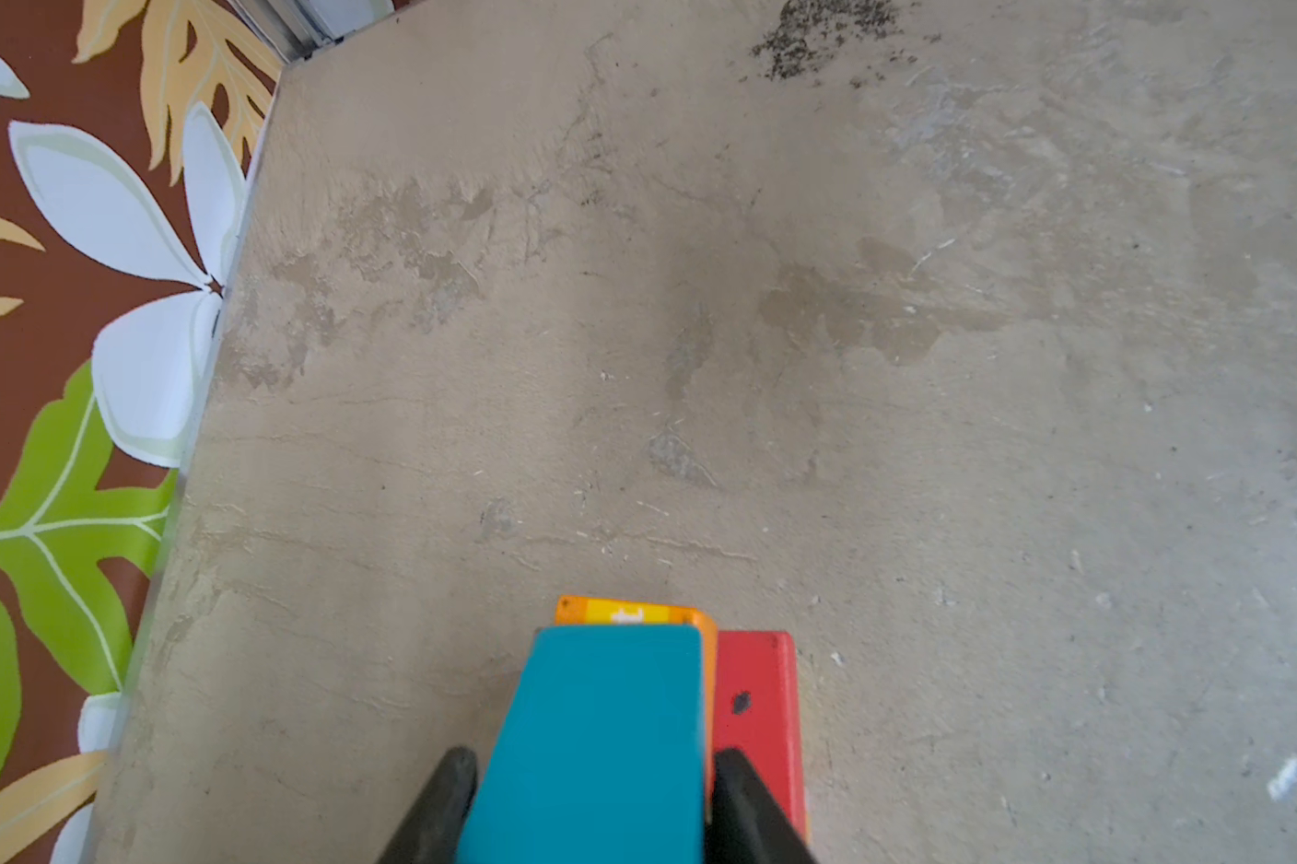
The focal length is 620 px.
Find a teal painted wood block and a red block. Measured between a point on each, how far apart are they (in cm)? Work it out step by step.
Teal painted wood block: pixel (585, 827), depth ≈ 8.0 cm
Red block: pixel (756, 724), depth ≈ 12.4 cm
Difference across the image ≈ 3.4 cm
Depth difference = 12.4 - 8.0 = 4.4 cm
Distance = √(difference across the image² + depth difference²) = √(3.4² + 4.4²) = 5.6 cm
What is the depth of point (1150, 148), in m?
0.195
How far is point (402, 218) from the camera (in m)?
0.325
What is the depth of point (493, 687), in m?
0.211
